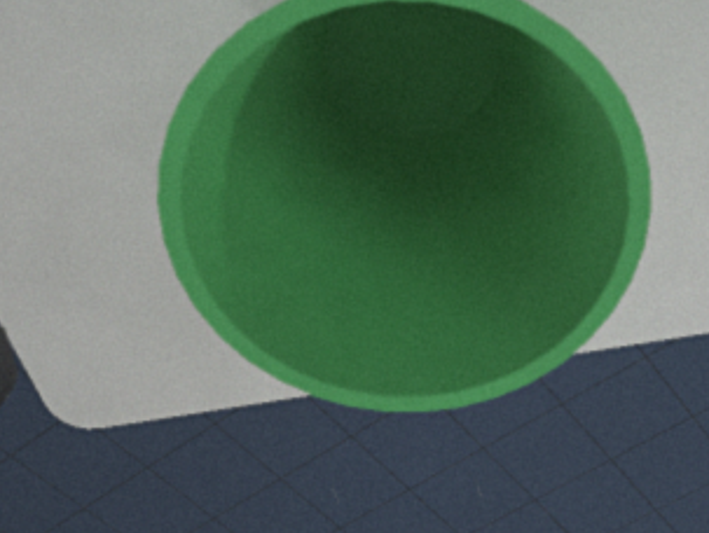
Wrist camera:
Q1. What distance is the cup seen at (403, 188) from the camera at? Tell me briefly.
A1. Roughly 16.2 cm.

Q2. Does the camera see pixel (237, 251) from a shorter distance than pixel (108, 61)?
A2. yes

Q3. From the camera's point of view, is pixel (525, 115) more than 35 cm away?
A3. no

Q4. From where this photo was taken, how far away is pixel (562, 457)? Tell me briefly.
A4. Roughly 24.2 cm.

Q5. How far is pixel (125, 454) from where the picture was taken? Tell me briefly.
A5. 25.3 cm.

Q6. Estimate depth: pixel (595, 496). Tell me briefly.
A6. Roughly 25.0 cm from the viewpoint.

